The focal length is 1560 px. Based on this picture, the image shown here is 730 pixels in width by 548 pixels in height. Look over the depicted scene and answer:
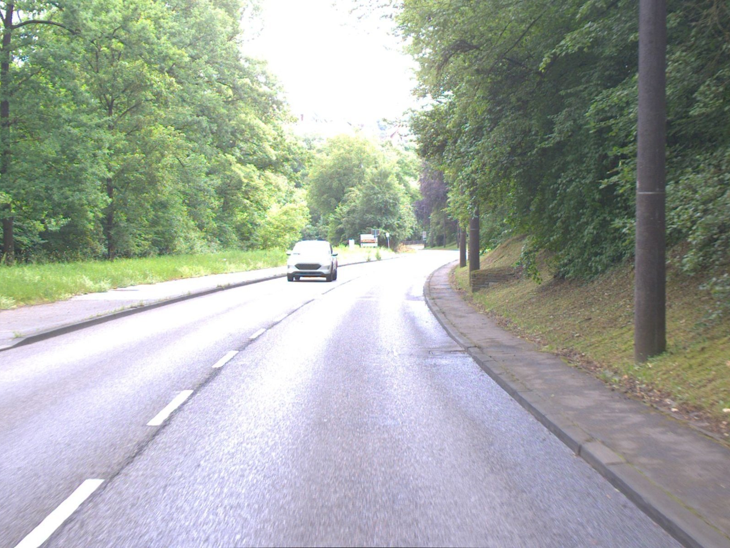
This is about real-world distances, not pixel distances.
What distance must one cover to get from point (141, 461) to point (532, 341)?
1291 cm

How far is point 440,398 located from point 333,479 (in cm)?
555

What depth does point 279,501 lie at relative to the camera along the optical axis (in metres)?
9.34

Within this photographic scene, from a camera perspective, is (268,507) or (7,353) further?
(7,353)

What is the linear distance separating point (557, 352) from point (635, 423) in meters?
8.53

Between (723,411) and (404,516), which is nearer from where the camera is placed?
(404,516)

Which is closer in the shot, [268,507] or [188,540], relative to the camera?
[188,540]

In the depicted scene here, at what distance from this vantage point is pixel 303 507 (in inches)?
360

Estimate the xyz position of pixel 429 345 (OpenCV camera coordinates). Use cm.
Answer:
(99, 109, 2400)

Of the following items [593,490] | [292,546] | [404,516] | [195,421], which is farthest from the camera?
[195,421]

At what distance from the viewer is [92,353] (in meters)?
21.8

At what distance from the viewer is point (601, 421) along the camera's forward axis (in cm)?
1285

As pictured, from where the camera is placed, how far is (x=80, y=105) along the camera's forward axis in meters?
60.3

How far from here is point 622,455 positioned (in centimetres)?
1075

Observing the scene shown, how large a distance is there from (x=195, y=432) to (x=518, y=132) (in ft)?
54.5

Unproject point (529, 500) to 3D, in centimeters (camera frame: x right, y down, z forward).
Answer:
(100, 136, 950)

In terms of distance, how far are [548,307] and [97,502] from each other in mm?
21159

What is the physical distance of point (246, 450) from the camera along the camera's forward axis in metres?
11.7

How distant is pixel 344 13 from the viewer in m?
50.0

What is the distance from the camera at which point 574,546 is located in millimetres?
8027

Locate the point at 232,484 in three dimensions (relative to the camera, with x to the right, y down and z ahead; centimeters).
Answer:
(-86, 136, 1014)

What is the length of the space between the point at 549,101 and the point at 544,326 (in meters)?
5.46

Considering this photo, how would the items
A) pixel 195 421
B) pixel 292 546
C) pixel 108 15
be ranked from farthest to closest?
pixel 108 15 > pixel 195 421 > pixel 292 546
